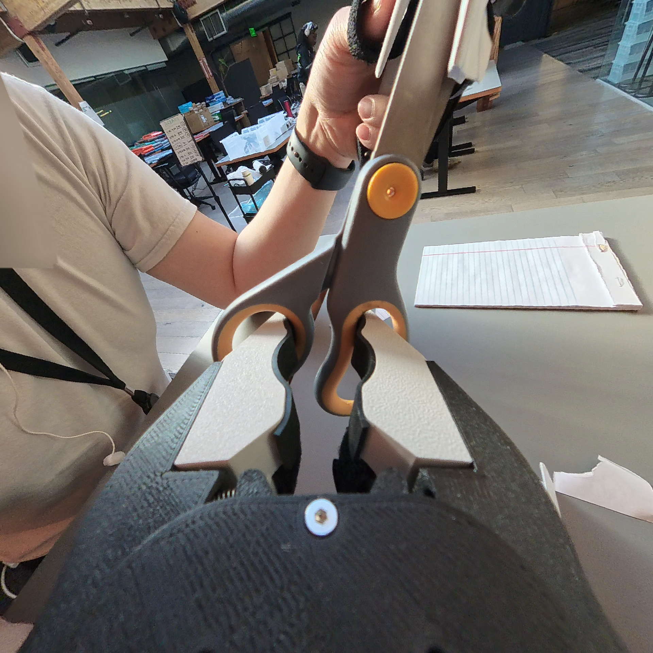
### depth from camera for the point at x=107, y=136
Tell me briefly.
The z-distance from the camera to the point at x=107, y=136 is 29.3 cm.

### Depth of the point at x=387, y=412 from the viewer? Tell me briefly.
The point at x=387, y=412 has a depth from the camera of 7.5 cm.

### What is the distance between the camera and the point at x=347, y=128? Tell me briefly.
The camera sees the point at x=347, y=128 at a depth of 22.2 cm.

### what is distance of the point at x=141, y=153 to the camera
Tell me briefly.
The distance from the camera to the point at x=141, y=153 is 436.4 cm.

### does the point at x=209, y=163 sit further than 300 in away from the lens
no

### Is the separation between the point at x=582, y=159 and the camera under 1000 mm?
no

